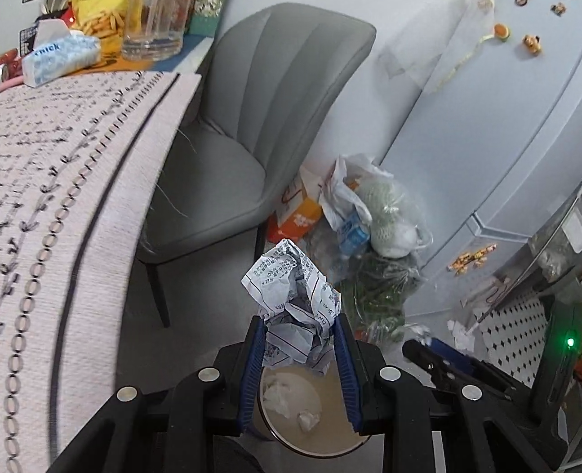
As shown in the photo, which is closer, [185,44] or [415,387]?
[415,387]

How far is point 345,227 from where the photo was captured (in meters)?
0.93

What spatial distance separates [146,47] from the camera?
0.35 m

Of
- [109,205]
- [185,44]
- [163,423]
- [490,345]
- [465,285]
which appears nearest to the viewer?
[163,423]

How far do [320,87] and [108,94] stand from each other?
0.38 m

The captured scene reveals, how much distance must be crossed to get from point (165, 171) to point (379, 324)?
790mm

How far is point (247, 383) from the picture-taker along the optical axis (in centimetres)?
7.6

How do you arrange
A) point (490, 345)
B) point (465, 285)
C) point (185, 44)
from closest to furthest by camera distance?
point (185, 44), point (465, 285), point (490, 345)

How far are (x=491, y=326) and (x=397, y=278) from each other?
1.00 metres

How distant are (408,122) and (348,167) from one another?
0.997ft

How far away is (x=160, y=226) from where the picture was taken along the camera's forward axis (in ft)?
1.73

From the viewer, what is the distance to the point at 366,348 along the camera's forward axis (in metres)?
0.09

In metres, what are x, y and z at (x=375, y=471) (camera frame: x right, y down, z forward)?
(0.292, 0.809, 0.662)

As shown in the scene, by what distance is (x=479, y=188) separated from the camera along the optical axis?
2.132 ft

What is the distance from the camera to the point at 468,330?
1.12 meters

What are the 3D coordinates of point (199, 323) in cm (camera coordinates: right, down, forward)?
(-30.5, 28.7, 85.2)

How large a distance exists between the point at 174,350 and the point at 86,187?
0.75 m

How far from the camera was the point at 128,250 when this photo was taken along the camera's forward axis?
154 mm

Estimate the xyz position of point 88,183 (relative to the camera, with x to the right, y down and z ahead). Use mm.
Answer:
(-155, -43, 168)

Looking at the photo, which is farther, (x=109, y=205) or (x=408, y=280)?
(x=408, y=280)

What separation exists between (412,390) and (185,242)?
53.3cm

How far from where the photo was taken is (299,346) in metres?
0.12

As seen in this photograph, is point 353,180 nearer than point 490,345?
Yes
